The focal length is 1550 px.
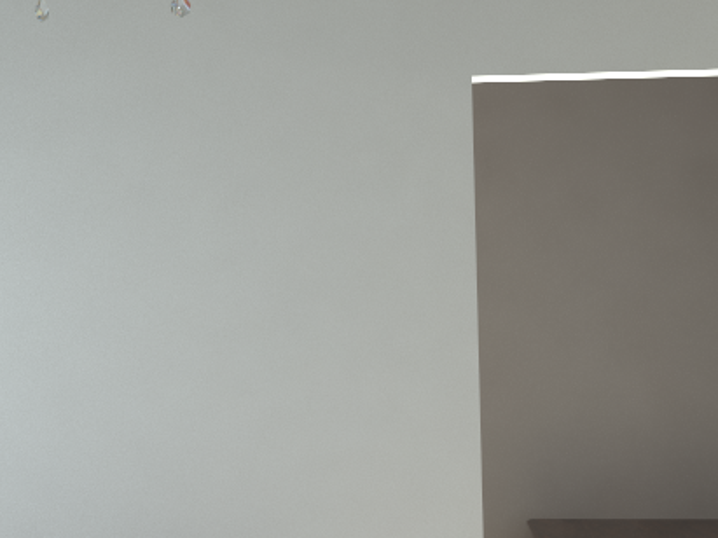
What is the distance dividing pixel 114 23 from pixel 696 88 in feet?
7.84

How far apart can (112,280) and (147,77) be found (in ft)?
1.72

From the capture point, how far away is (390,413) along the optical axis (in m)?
3.89

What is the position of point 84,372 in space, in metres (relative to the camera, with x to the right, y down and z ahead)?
(-0.70, 0.26, 3.91)

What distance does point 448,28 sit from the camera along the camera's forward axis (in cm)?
389

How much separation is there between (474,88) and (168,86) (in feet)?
6.03

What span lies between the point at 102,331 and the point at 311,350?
0.54 metres

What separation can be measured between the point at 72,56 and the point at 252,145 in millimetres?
521

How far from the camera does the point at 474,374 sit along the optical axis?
12.8ft

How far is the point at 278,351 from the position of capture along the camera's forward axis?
12.8 ft

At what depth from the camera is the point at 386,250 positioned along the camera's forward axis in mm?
3894

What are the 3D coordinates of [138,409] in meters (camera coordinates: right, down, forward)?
(-0.56, 0.36, 3.91)

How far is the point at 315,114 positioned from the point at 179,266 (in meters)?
0.52

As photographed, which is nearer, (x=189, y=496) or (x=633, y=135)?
(x=189, y=496)

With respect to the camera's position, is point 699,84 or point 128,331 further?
point 699,84

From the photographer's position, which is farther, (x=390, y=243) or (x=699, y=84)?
(x=699, y=84)

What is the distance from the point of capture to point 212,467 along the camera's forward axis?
12.8 feet

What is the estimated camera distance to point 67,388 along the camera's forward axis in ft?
12.8

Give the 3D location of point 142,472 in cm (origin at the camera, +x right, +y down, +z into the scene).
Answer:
(-55, 51, 391)

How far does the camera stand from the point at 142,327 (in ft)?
12.8

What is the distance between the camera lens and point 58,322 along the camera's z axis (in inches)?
154
